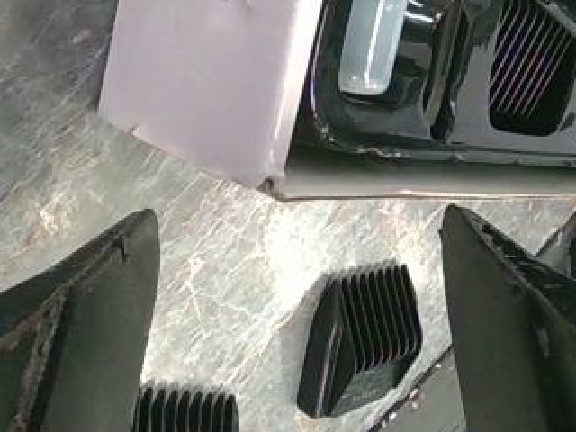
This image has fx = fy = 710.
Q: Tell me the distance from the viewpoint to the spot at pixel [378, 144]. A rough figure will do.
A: 15 cm from the camera.
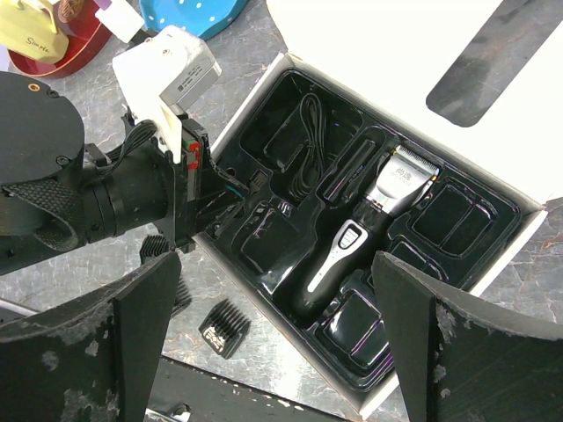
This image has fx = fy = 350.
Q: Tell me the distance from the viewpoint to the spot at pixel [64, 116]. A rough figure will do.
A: 15 cm from the camera.
